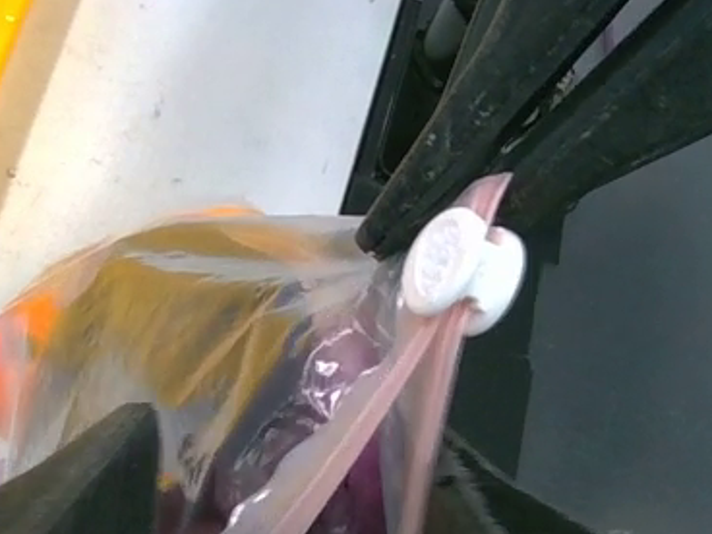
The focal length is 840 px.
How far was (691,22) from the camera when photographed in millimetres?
104

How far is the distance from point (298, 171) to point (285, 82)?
6.1 centimetres

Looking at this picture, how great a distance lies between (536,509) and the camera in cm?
9.6

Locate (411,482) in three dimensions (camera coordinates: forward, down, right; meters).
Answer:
(0.119, 0.031, 0.008)

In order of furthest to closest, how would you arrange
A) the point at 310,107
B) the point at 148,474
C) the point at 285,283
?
the point at 310,107, the point at 285,283, the point at 148,474

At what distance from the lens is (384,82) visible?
1.774 ft

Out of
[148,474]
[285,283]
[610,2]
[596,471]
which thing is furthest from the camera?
[596,471]

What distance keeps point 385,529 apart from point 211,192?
367 millimetres

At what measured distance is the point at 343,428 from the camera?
12.1 centimetres

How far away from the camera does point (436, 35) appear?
518 millimetres

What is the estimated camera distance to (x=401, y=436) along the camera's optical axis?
11.9 centimetres

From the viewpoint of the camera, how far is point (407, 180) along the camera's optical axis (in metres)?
0.126

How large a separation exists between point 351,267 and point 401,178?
26 mm

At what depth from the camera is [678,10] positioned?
107 mm

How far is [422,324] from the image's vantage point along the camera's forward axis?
0.115 meters

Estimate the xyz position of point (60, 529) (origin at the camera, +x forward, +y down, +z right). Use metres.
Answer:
(0.087, 0.029, -0.032)

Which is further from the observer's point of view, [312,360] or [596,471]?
[596,471]

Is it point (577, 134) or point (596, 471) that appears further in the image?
point (596, 471)

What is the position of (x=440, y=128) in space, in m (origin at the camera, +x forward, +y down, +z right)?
(0.121, -0.019, 0.012)

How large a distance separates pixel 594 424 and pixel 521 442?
51mm

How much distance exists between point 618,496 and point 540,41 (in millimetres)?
420

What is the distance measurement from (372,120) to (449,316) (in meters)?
0.422
